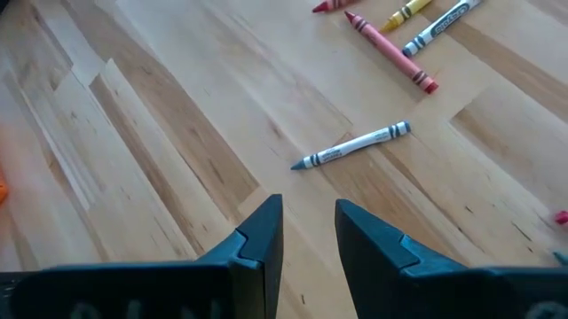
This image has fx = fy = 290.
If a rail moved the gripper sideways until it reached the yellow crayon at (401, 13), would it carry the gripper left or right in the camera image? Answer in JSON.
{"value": "right"}
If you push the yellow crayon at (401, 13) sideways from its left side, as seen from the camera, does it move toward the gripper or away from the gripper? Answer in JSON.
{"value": "away from the gripper"}
